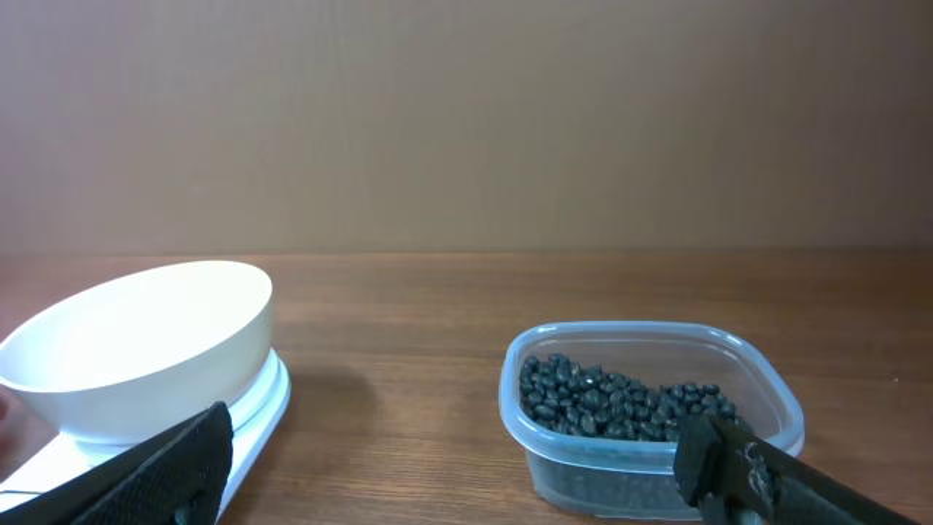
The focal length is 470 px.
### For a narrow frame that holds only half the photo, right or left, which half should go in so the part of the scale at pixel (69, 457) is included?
left

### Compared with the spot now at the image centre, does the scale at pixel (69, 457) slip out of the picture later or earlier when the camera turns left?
later

